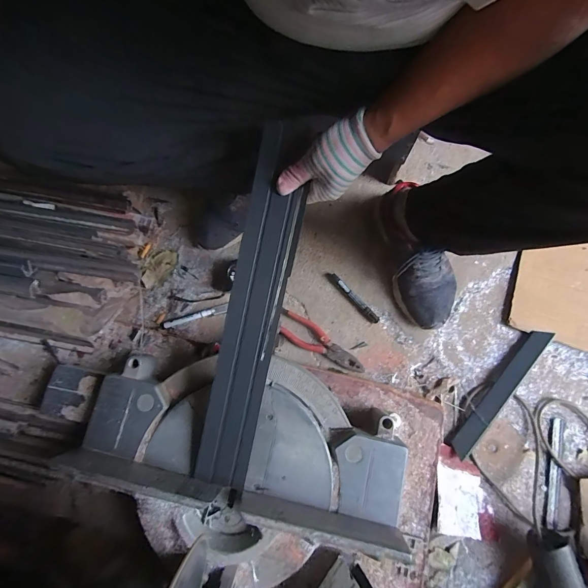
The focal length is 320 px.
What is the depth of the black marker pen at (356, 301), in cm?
62.7
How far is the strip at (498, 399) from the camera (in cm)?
57.4
